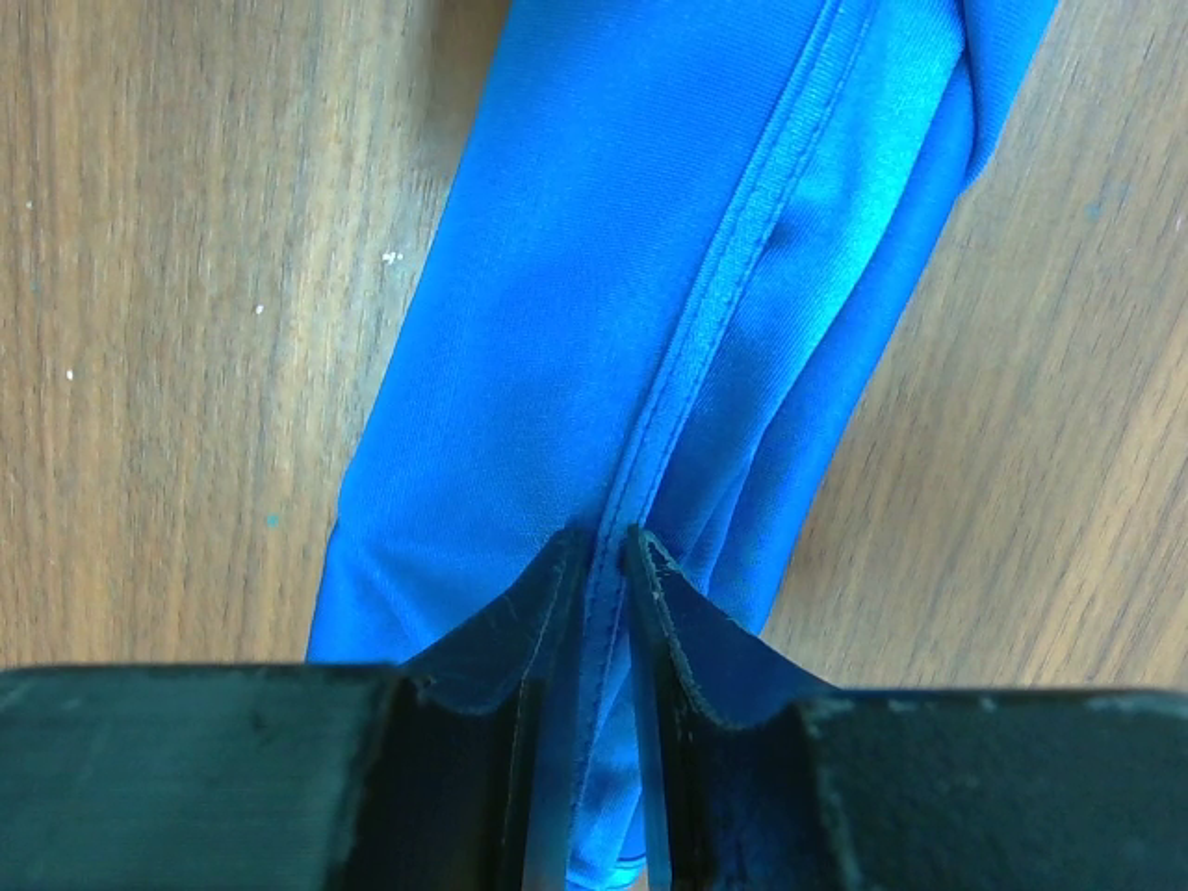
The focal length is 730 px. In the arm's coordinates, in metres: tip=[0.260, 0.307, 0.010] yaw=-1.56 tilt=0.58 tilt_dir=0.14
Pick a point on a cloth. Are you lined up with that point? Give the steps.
Cloth: pixel (702, 195)
Where the gripper would land: (602, 544)
Error right in the picture ≈ 0.018 m
Error up in the picture ≈ 0.067 m
Picture right, in the arm's axes = (cos(yaw), sin(yaw)) = (cos(-1.56), sin(-1.56)) = (0.011, -1.000)
Picture up, in the arm's axes = (-sin(yaw), cos(yaw)) = (1.000, 0.011)
Move = error right × picture right + error up × picture up = 0.018 × (0.011, -1.000) + 0.067 × (1.000, 0.011) = (0.067, -0.017) m
New position = tip + move = (0.260, 0.307) + (0.067, -0.017) = (0.327, 0.290) m
Length of the move = √(0.067² + (-0.017)²) = 0.069 m
Lined up (within 0.02 m)? 0.069 ≥ 0.02, so no
